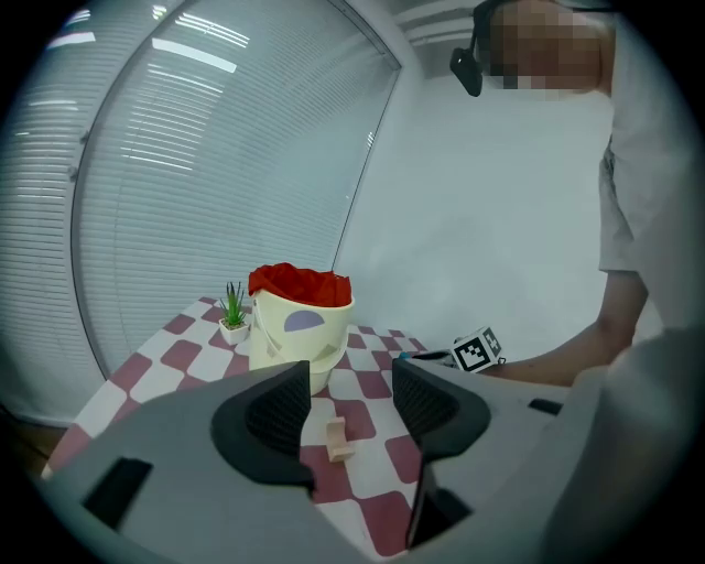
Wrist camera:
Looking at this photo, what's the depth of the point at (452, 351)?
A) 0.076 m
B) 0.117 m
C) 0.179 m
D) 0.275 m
D)

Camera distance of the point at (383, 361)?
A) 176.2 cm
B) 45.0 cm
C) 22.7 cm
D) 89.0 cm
B)

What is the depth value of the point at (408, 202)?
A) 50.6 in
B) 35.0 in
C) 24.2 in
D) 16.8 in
B)

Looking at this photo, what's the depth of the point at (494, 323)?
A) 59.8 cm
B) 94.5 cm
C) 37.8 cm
A)

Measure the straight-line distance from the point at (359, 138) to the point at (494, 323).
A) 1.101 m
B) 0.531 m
A)

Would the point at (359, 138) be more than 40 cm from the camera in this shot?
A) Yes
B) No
A)

